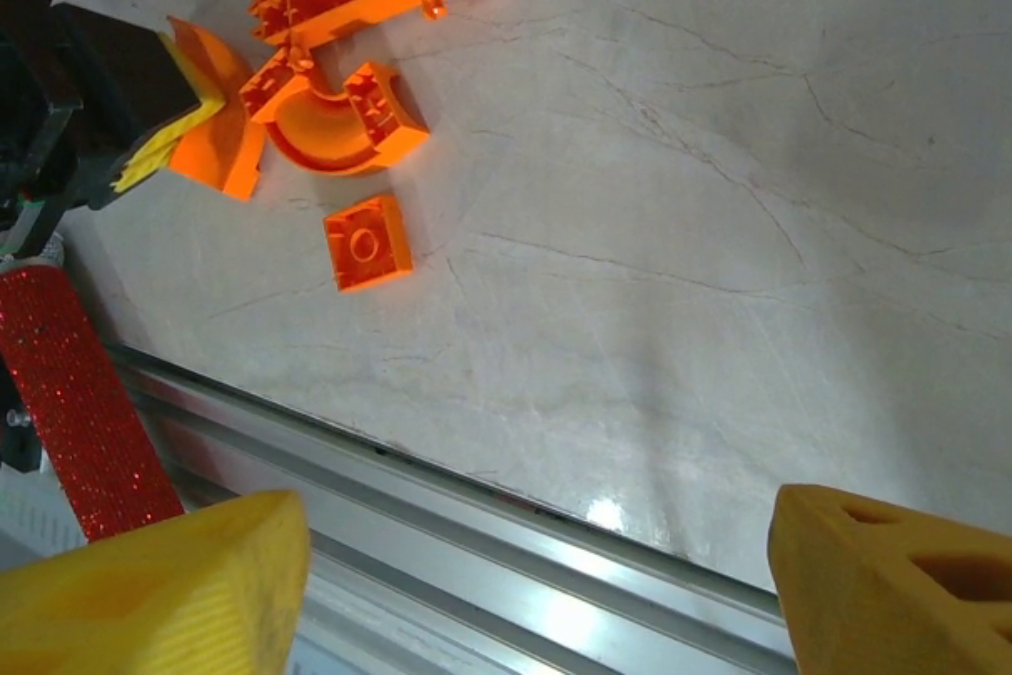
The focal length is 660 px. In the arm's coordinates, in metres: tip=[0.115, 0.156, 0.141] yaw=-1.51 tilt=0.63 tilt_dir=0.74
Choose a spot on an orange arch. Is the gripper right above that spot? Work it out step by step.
Orange arch: at (334, 124)
Spot straight below the gripper: (707, 388)
Error right in the picture ~ -0.144 m
Error up in the picture ~ 0.101 m
Picture right, in the arm's axes = (cos(yaw), sin(yaw)) = (cos(-1.51), sin(-1.51)) = (0.061, -0.998)
Picture up, in the arm's axes = (-sin(yaw), cos(yaw)) = (0.998, 0.061)
Move = error right * picture right + error up * picture up = -0.144 * (0.061, -0.998) + 0.101 * (0.998, 0.061) = (0.092, 0.150) m
Goal = tip + move = (0.115, 0.156) + (0.092, 0.150) = (0.207, 0.306) m
Length of the move = sqrt(0.092**2 + 0.150**2) = 0.176 m
Lined up (within 0.02 m)? 0.176 >= 0.02, so no
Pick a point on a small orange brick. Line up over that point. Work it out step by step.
Small orange brick: at (368, 241)
Spot straight below the gripper: (707, 388)
Error right in the picture ~ -0.130 m
Error up in the picture ~ 0.053 m
Picture right, in the arm's axes = (cos(yaw), sin(yaw)) = (cos(-1.51), sin(-1.51)) = (0.061, -0.998)
Picture up, in the arm's axes = (-sin(yaw), cos(yaw)) = (0.998, 0.061)
Move = error right * picture right + error up * picture up = -0.130 * (0.061, -0.998) + 0.053 * (0.998, 0.061) = (0.045, 0.133) m
Goal = tip + move = (0.115, 0.156) + (0.045, 0.133) = (0.160, 0.289) m
Length of the move = sqrt(0.045**2 + 0.133**2) = 0.140 m
Already lined up (within 0.02 m)? 0.140 >= 0.02, so no
